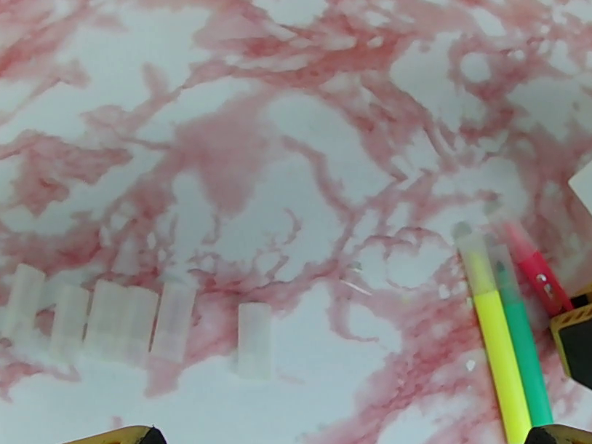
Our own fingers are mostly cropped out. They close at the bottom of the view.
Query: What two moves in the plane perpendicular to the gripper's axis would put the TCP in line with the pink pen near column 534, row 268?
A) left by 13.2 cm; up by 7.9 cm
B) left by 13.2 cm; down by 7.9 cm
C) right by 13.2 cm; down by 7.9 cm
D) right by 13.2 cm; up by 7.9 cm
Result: C
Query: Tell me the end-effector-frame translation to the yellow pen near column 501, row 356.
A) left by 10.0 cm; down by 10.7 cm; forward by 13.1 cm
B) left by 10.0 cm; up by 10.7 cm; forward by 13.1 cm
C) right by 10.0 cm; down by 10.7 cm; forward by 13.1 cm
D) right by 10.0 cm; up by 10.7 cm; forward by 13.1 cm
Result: C
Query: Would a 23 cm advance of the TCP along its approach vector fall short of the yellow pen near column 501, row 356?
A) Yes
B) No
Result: B
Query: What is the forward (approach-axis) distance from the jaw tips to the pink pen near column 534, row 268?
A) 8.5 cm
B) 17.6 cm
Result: B
